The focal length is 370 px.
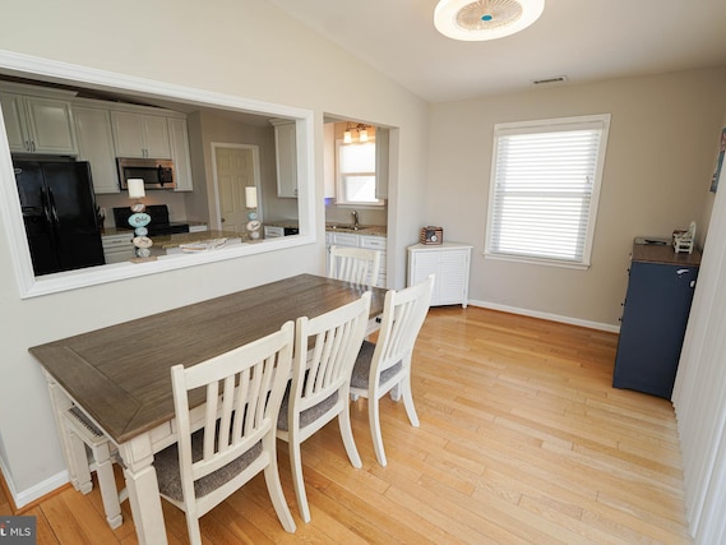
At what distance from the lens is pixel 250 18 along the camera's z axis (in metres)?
2.37

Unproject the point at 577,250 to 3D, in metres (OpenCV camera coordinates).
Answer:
(2.24, -0.23, 3.88)

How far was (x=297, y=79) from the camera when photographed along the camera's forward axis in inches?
108

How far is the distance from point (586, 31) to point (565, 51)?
1.07 feet

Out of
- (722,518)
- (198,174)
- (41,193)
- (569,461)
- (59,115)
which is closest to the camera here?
(722,518)

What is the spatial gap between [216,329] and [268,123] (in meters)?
4.67

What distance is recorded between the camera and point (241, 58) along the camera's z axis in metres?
2.36

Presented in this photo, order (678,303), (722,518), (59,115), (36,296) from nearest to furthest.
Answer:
(722,518)
(36,296)
(678,303)
(59,115)

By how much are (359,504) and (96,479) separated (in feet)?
4.56

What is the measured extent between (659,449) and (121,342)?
3.00m

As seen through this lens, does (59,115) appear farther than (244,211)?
No

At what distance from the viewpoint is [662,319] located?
2573 mm

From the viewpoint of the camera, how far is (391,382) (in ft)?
6.98

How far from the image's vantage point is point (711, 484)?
150cm

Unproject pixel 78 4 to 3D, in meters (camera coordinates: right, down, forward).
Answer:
(-1.31, -1.23, 1.66)

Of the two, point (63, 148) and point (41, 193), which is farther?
point (63, 148)

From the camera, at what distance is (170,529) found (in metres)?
1.63

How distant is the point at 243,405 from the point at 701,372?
7.58 ft

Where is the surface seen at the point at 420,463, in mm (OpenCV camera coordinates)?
(317, 1064, 2046)

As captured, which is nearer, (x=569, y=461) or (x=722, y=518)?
(x=722, y=518)

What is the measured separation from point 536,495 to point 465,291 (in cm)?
276

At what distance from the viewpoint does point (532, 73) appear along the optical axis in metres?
3.30

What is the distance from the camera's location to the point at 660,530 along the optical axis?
1.67 meters
